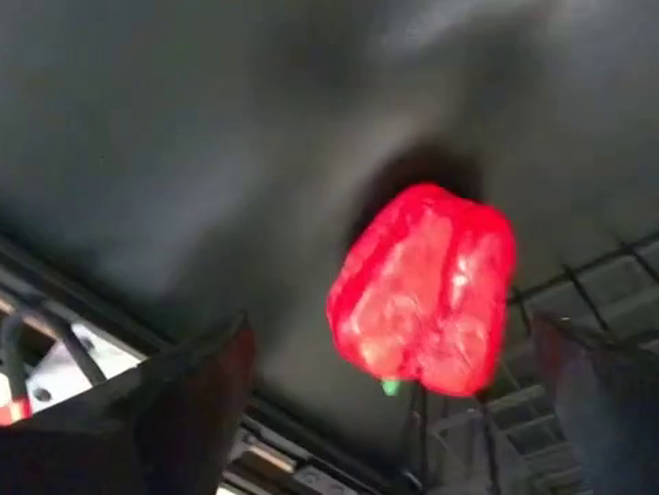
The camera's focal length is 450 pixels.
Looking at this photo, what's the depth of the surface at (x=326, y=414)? about 275 mm
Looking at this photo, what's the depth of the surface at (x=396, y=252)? about 154 mm
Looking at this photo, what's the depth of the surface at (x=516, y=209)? about 192 mm
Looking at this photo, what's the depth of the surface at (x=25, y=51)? about 177 mm
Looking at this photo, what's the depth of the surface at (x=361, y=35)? about 162 mm
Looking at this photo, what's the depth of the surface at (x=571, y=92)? about 165 mm
